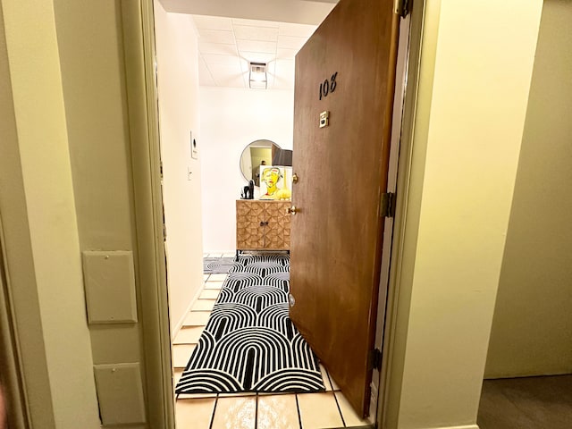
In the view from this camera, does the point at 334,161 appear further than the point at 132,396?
Yes

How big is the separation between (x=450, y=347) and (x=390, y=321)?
0.30m

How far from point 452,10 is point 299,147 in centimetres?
102

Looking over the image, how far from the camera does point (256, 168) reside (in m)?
3.74

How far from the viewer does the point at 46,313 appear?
684 mm

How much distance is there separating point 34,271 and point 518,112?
1.66 metres

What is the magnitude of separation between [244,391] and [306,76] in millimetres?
1928

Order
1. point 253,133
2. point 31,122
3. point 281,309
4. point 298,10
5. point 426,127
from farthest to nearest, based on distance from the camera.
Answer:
1. point 253,133
2. point 281,309
3. point 298,10
4. point 426,127
5. point 31,122

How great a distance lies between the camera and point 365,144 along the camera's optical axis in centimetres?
109

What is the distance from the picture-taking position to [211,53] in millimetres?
2594

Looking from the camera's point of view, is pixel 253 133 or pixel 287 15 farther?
pixel 253 133

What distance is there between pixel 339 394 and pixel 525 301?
3.85 ft

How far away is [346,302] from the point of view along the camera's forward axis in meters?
1.26

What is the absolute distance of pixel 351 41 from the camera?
115 cm

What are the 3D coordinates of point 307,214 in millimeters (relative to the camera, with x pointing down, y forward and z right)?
(3, 1623, 141)

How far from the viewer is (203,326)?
1.89m

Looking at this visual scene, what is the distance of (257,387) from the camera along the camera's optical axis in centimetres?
135

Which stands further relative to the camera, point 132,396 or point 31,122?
point 132,396

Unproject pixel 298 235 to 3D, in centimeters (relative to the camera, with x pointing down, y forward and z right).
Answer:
(15, 176, 9)

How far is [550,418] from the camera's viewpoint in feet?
3.96

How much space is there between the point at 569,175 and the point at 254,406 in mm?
2036

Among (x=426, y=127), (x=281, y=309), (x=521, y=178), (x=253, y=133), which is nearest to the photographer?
(x=426, y=127)

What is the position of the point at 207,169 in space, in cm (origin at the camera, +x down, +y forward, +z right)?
(-69, 369, -119)
